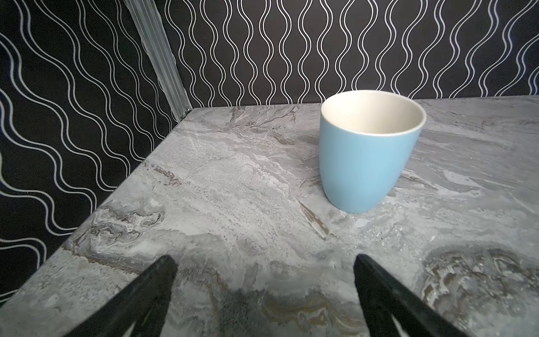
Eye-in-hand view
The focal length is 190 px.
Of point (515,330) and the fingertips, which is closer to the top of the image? the fingertips
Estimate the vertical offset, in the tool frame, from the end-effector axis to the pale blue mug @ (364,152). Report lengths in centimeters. 2.5 centimeters up
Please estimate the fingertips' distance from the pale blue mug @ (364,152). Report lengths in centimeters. 11.1 centimeters
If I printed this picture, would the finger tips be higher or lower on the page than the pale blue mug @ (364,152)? lower
